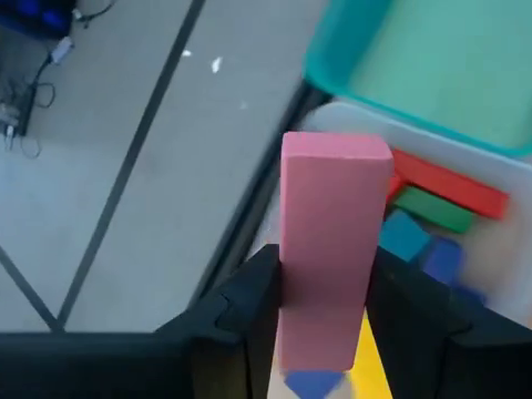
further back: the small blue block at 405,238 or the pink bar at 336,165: small blue block
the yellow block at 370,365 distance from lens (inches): 7.6
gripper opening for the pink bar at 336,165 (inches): 0.9
